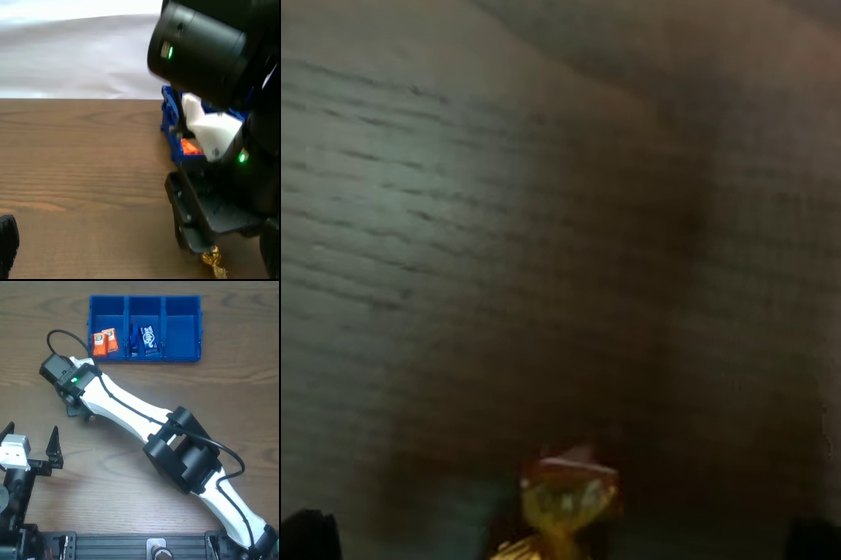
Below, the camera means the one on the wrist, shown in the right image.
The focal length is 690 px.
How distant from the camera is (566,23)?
0.330ft

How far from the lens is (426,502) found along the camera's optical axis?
0.360ft

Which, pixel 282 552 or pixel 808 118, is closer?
pixel 282 552

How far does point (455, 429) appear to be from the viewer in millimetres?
108

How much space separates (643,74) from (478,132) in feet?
0.084

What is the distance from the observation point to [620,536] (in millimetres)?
110

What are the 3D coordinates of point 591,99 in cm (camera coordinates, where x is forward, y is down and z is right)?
(10.2, -2.7, 0.5)

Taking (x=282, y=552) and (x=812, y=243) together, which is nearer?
(x=282, y=552)

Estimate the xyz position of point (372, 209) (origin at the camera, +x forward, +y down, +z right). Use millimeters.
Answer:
(104, -11, -29)

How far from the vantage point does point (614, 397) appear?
107 mm

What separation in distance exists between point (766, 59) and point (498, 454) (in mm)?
72

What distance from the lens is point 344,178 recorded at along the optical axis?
0.341 ft

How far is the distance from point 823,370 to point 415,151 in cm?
7.1

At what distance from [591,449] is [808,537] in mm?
34

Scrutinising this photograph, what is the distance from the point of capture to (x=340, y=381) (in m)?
0.107

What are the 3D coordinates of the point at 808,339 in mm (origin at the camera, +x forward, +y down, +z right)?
(105, 9, 38)

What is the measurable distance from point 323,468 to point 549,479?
0.125ft

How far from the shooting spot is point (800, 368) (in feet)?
0.347

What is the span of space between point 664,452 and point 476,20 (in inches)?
2.82

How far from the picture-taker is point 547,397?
10.7 cm
